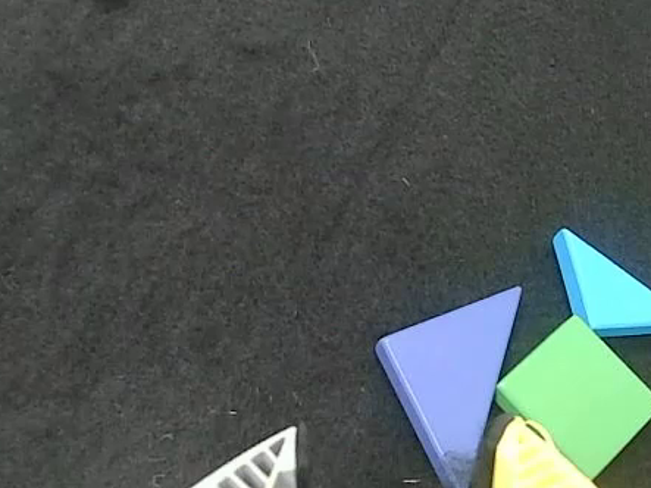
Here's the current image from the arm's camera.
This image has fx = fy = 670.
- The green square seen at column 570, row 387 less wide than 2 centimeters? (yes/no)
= No.
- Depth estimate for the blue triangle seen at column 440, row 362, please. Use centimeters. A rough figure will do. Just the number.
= 18
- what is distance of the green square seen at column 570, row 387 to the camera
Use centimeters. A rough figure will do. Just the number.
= 18
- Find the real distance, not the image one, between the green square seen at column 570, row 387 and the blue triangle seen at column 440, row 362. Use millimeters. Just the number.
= 37
